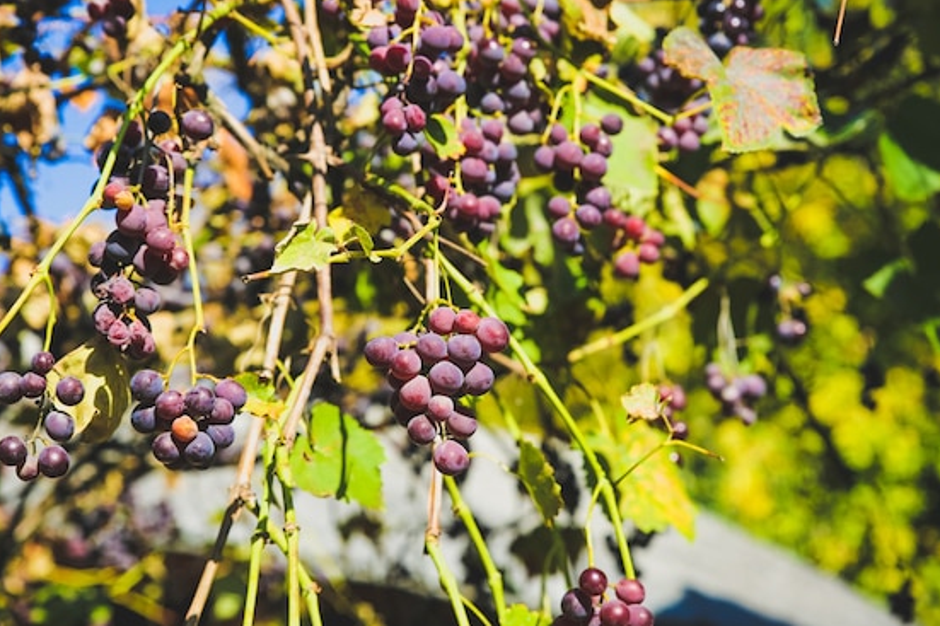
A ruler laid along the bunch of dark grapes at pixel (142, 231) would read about 4.2 inches.
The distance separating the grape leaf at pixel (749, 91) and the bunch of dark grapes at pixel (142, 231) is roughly 13.4 inches.
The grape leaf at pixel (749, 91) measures 2.3 inches across.
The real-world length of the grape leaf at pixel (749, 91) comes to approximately 3.8 inches.
